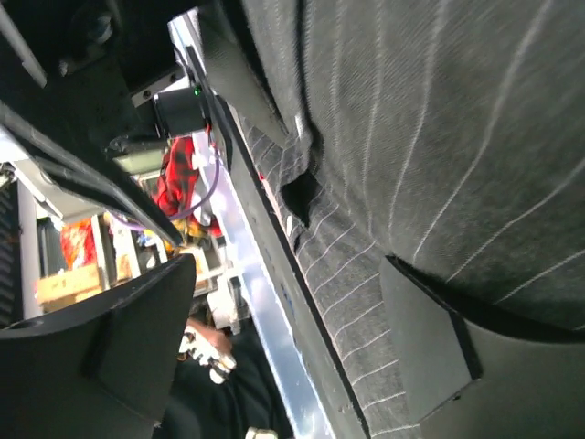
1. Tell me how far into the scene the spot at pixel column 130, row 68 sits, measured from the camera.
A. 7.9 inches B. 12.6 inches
A. 7.9 inches
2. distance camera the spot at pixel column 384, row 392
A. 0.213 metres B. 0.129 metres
A. 0.213 metres
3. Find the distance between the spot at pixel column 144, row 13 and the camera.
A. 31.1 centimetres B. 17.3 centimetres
B. 17.3 centimetres
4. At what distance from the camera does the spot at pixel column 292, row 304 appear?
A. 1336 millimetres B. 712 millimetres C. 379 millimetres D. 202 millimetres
C. 379 millimetres
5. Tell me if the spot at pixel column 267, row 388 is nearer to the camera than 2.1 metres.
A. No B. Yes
B. Yes
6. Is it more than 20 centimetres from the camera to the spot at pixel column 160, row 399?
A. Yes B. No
B. No
